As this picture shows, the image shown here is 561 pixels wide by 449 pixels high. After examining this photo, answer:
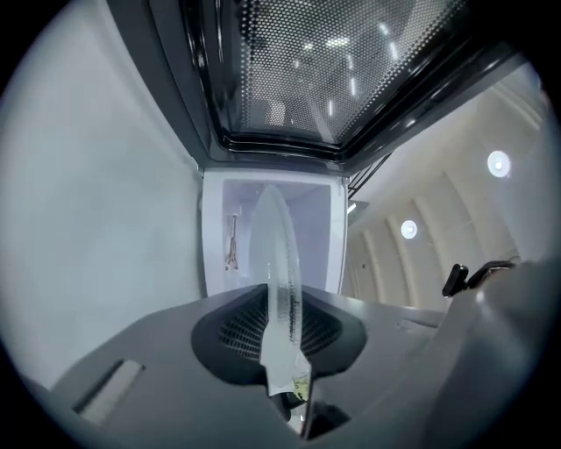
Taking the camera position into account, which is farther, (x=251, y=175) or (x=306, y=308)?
(x=251, y=175)

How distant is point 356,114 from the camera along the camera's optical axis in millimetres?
102

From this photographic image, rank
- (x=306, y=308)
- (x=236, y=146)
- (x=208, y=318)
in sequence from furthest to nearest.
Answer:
1. (x=236, y=146)
2. (x=306, y=308)
3. (x=208, y=318)

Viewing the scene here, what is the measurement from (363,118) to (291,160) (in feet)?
0.320

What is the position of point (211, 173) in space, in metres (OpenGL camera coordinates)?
(-0.096, 0.074, -0.178)

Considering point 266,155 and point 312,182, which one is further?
point 312,182

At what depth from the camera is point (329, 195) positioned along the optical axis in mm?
214

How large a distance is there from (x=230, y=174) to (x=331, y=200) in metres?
0.166

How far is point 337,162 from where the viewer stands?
0.160 meters

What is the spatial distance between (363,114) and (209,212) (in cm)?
22.6

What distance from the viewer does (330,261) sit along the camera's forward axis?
0.714 feet

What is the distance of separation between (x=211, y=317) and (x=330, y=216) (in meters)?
0.207

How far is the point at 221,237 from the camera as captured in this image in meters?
0.186

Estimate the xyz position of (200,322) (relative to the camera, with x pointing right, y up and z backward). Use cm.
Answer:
(-4.1, -5.3, -5.6)

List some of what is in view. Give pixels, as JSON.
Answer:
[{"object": "turntable plate", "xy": [279, 264]}]

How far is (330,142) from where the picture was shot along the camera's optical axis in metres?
0.148

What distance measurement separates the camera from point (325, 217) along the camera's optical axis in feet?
0.737

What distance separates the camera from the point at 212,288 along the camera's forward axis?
0.186 meters
